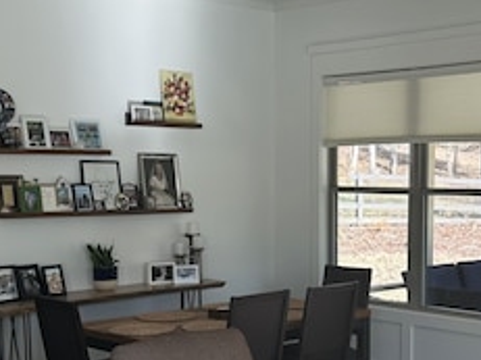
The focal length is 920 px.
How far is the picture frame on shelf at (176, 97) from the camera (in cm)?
655.1
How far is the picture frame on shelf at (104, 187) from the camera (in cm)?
615.6
